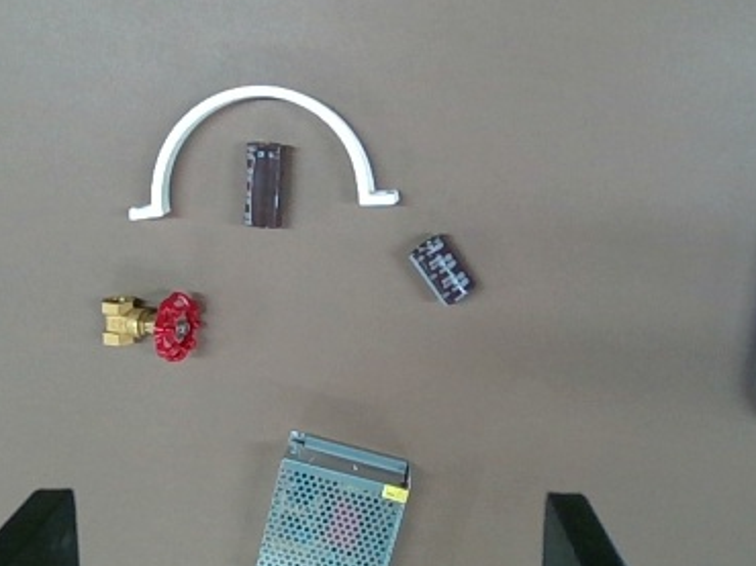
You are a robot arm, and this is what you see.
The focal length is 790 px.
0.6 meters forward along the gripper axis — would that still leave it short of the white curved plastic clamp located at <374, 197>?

no

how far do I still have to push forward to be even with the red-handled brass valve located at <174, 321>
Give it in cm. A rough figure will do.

About 42 centimeters.

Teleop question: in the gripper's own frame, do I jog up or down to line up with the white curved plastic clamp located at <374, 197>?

For pointing at the white curved plastic clamp located at <374, 197>, the required vertical shift in the tool frame is up.

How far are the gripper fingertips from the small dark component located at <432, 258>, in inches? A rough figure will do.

Looks like 16 inches.

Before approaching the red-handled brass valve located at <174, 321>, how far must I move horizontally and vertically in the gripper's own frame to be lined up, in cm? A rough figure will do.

The sideways and vertical offset from the gripper's axis to the red-handled brass valve located at <174, 321> is 13 centimeters to the left and 4 centimeters down.

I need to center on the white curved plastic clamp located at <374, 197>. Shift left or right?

I'm going with right.

